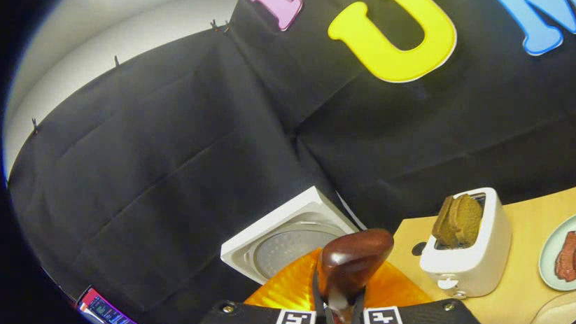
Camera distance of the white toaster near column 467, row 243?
25.0cm
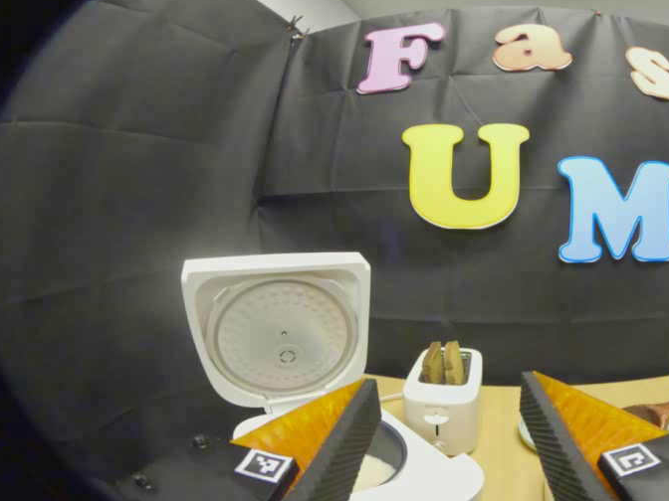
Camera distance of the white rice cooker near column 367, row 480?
39.4cm
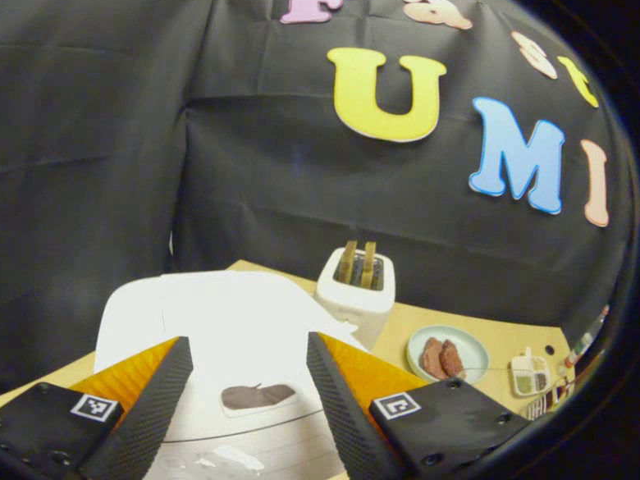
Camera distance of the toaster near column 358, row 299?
41.4cm
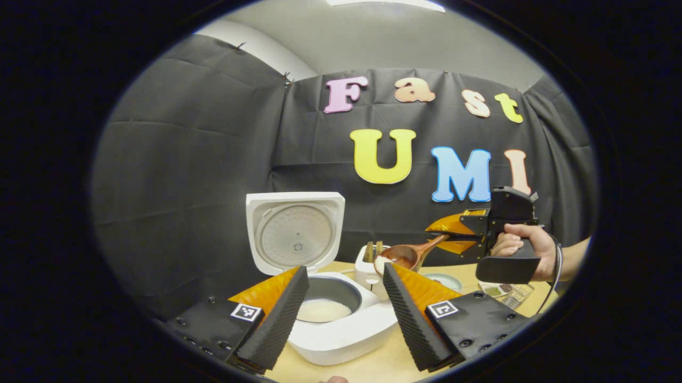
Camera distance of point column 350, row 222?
92.4cm
